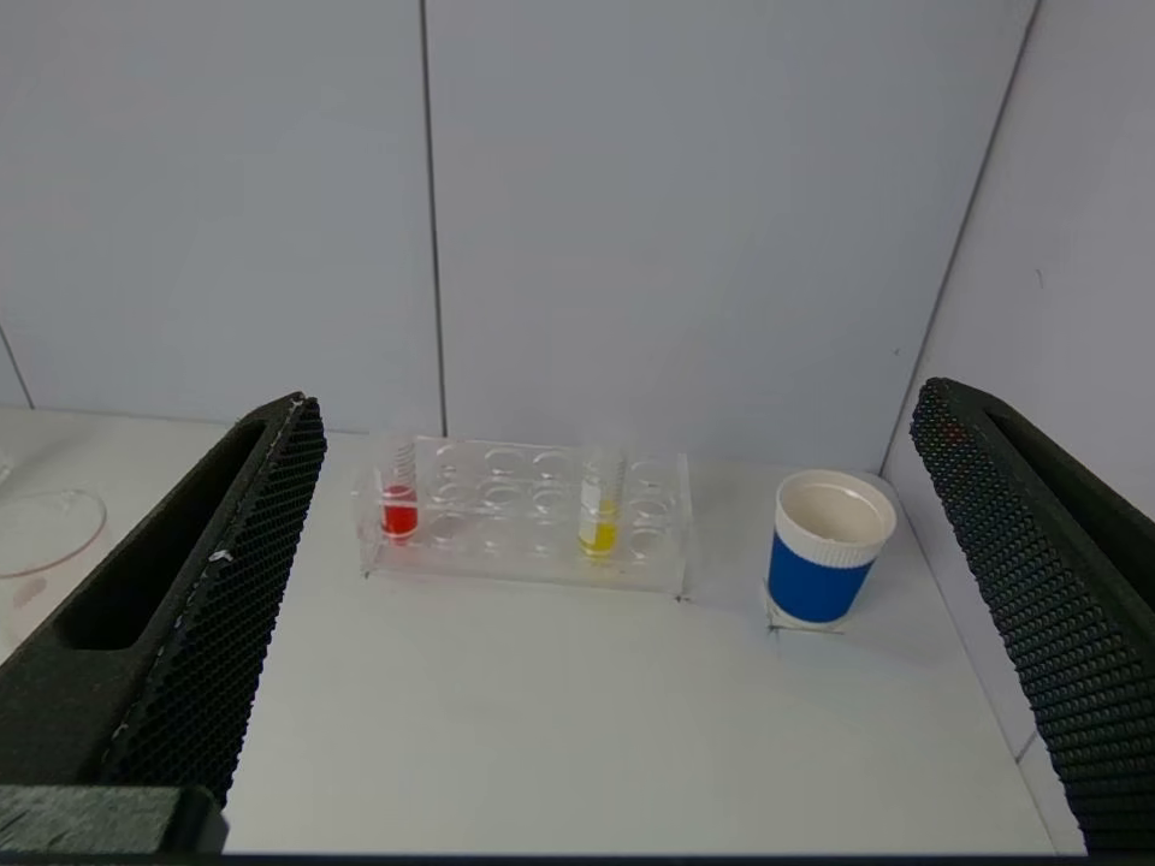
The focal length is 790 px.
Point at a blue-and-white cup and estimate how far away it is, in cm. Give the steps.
Pixel: (833, 506)
Edge pixels: (822, 624), (840, 472)
Span in the image = √((840 - 822)² + (624 - 472)²) = 153 px
Actual span ≈ 10.6 cm
Distance = focal length × actual span / span in the image = 790 × 10.6 / 153 = 54.7 cm
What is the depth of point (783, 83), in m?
0.529
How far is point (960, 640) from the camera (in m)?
0.546
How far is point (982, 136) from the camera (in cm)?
54.2
